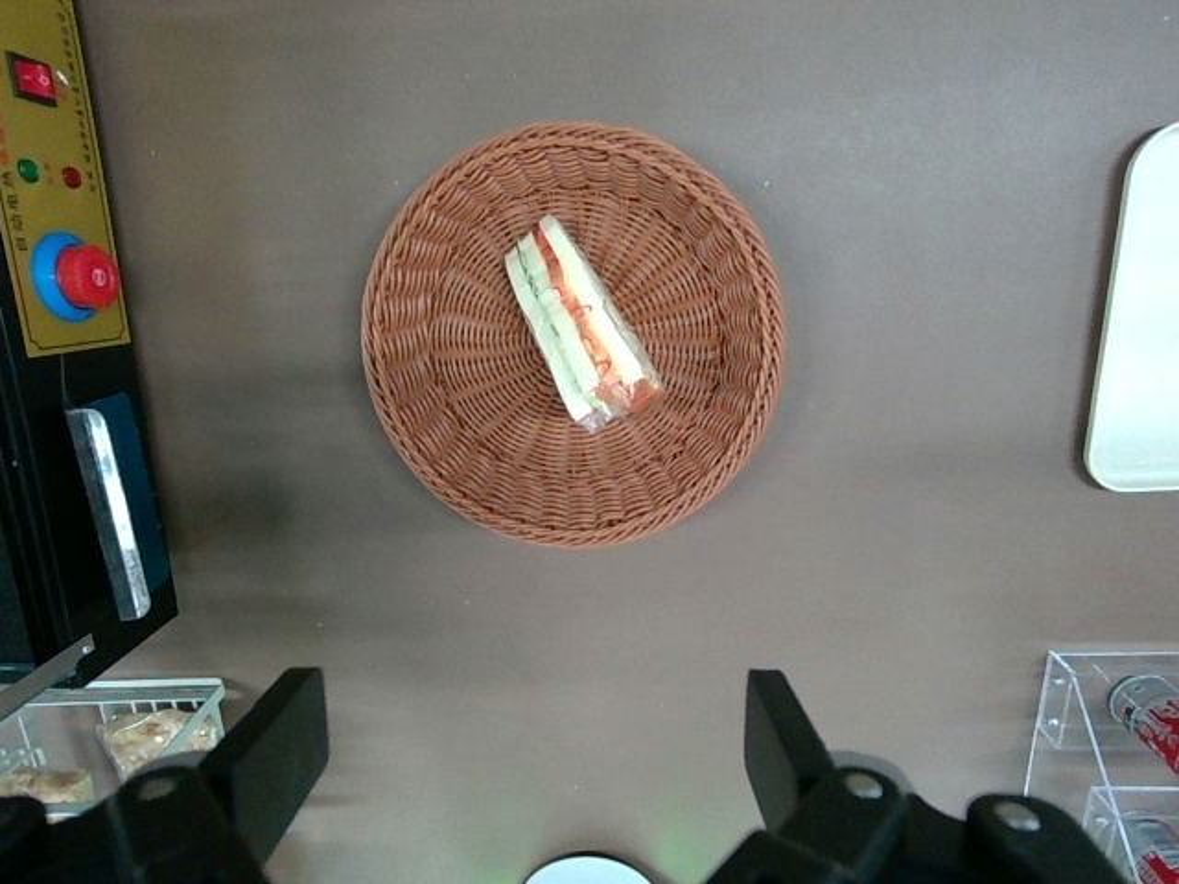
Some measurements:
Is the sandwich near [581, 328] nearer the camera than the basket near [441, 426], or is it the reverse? The sandwich.
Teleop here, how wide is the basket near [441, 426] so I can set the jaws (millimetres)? 292 millimetres.
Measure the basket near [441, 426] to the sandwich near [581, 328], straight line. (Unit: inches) 6.3 inches.
